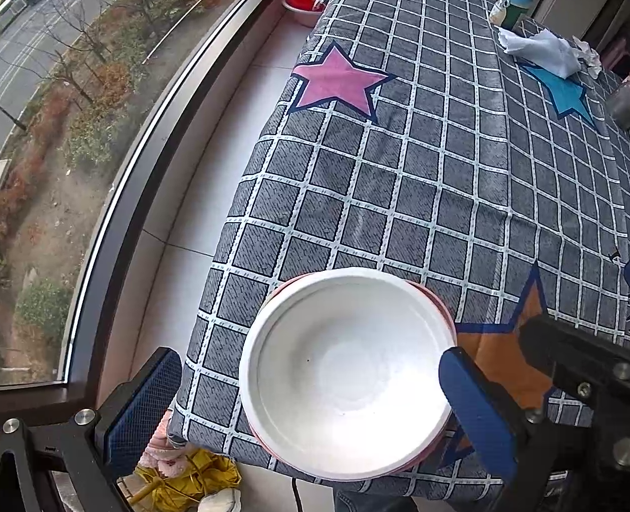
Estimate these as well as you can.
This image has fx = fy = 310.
Please compute the straight-line distance between the grey checked cloth at pixel (442, 161) and the surface at (334, 13). [m] 0.250 m.
depth check: the white bowl at pixel (346, 371) vs the grey checked cloth at pixel (442, 161), which is farther The grey checked cloth.
What's nearer the camera in this picture, the surface at (243, 419) or the surface at (137, 153)? The surface at (243, 419).
